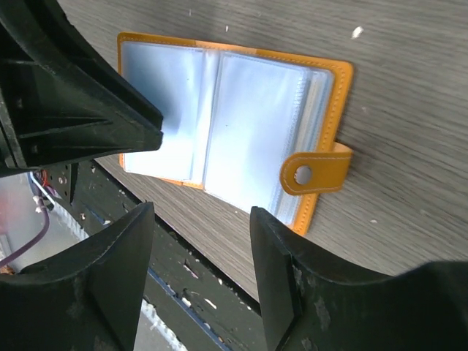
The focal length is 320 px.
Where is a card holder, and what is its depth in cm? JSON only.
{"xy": [318, 155], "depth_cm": 14.9}
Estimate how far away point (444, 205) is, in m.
0.145
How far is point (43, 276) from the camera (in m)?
0.066
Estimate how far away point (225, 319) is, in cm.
27.0
